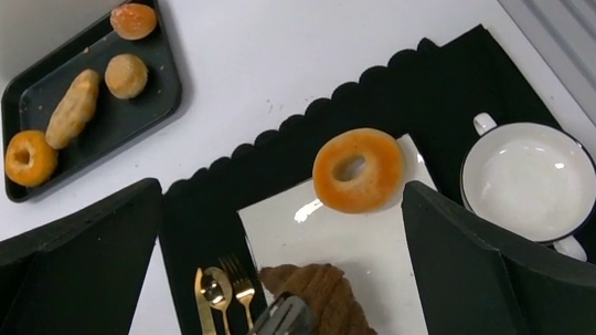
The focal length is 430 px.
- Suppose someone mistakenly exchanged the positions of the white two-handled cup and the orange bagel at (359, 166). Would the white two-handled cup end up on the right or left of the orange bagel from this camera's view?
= left
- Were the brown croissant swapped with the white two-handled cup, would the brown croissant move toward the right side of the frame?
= yes
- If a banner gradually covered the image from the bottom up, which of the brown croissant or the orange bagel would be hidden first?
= the brown croissant
